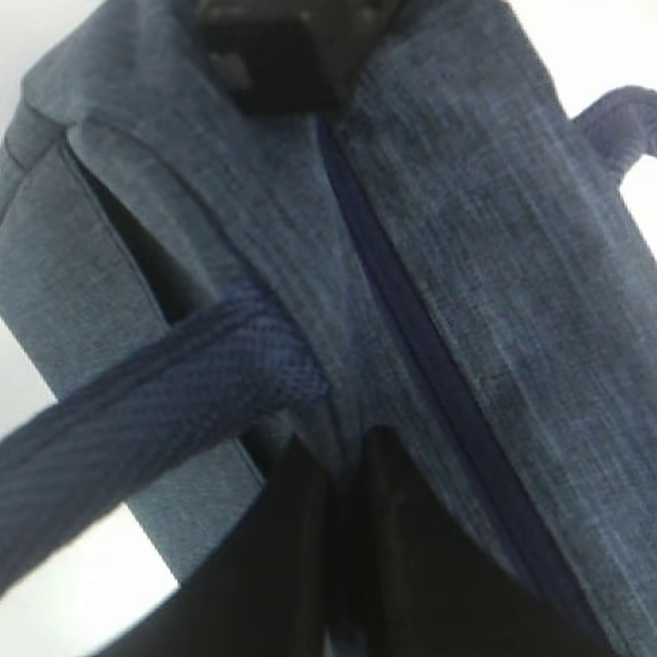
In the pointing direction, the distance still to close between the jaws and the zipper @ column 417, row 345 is 1.1 cm.
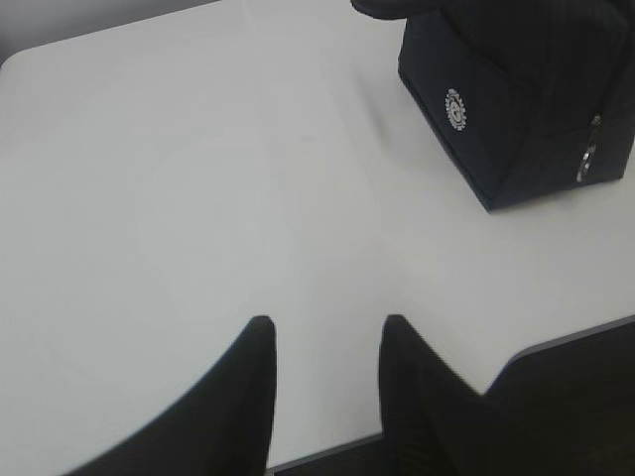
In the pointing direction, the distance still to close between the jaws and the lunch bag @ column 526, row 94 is 24.2 cm.
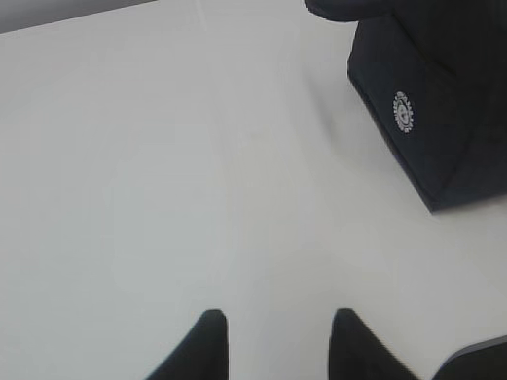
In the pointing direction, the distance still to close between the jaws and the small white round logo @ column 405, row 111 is 32.3 cm.
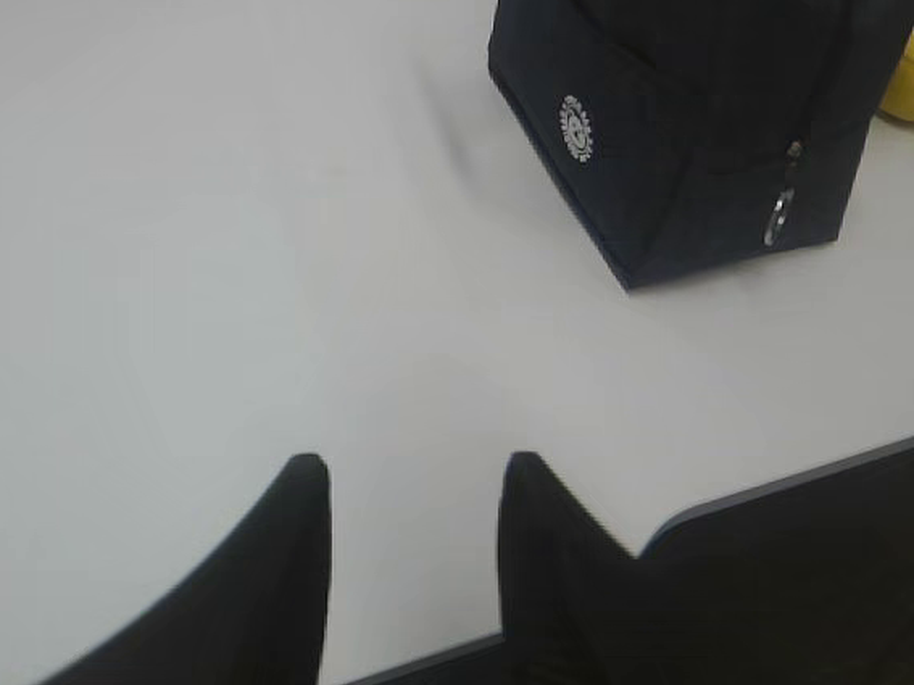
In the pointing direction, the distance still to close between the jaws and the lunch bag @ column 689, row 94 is 24.5 cm.
